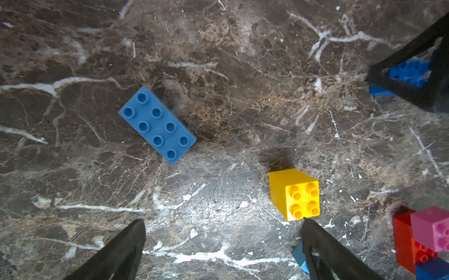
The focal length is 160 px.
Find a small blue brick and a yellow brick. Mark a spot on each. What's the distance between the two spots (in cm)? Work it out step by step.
Small blue brick: at (145, 112), depth ≈ 13.7 cm
Yellow brick: at (293, 188), depth ≈ 13.9 cm
Offset in the image plane ≈ 14.5 cm
Depth offset = 13.9 − 13.7 = 0.2 cm
Straight-line distance = √(offset in the image plane² + depth offset²) = √(14.5² + 0.2²) = 14.5 cm
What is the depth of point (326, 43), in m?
0.169
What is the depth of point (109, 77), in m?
0.148
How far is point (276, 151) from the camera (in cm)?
17.5
